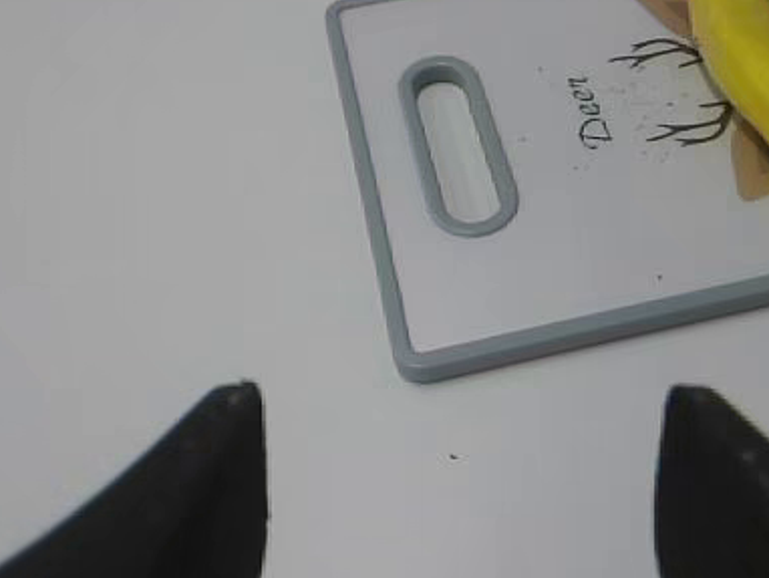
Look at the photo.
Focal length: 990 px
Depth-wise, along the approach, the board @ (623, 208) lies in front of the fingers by 29 centimeters.
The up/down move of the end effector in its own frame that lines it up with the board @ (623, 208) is 8 centimeters down.
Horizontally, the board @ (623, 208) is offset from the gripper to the right.
